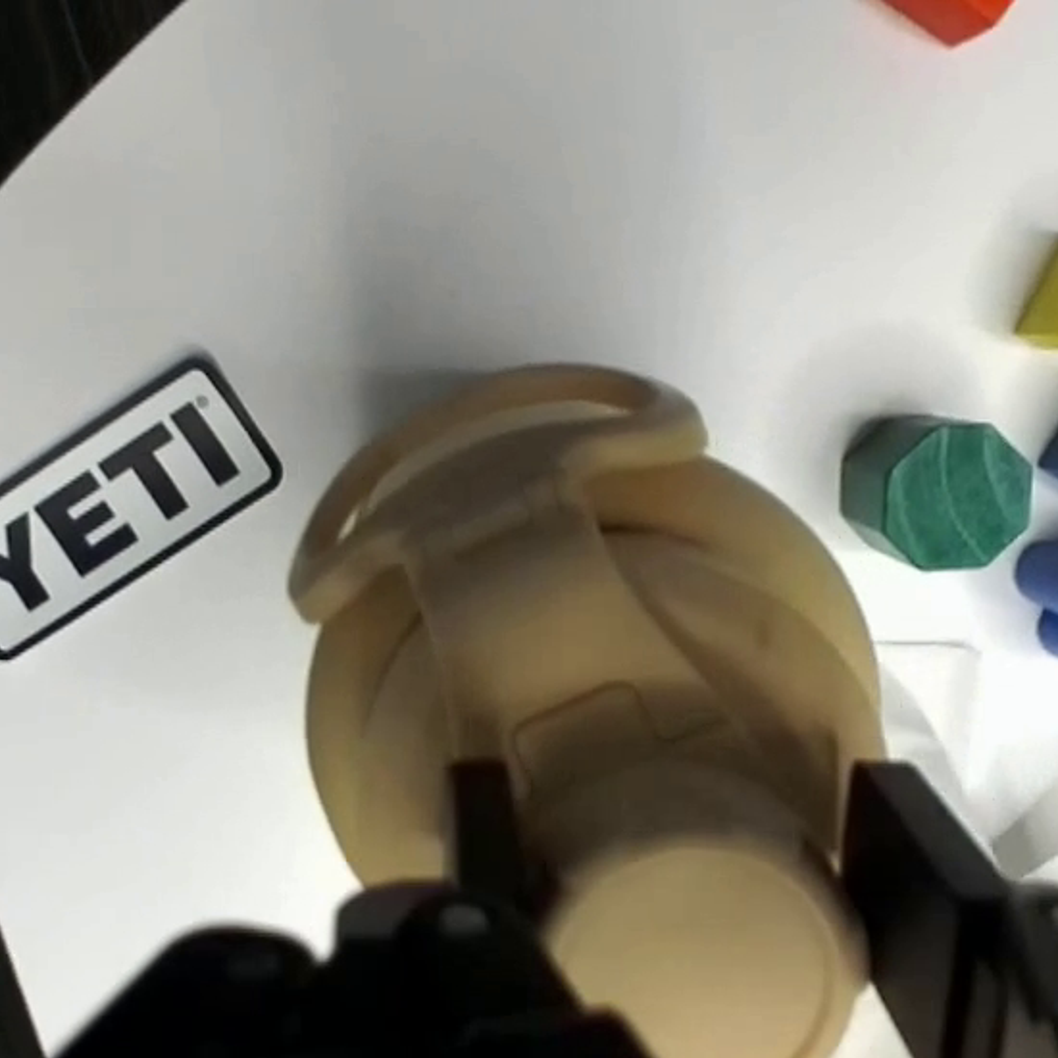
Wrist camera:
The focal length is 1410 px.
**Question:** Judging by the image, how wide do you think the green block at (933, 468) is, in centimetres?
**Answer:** About 5 centimetres

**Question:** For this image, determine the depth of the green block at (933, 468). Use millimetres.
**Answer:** About 364 millimetres

